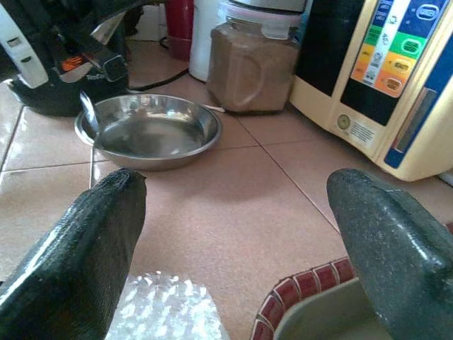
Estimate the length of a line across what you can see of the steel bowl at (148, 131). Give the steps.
Actual span ≈ 13.9 cm
Endpoints: (99, 130), (220, 134)
Span in the image = √((220 - 99)² + (134 - 130)²) = 121 px
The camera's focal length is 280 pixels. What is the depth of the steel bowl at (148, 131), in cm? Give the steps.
Depth = focal length × actual span / span in the image = 280 × 13.9 / 121 = 32.2 cm
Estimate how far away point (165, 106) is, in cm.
38.5
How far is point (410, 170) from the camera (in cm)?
30.2
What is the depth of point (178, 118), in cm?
37.9
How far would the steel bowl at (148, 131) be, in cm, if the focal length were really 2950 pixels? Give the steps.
Depth = focal length × actual span / span in the image = 2950 × 13.9 / 121 = 338.9 cm
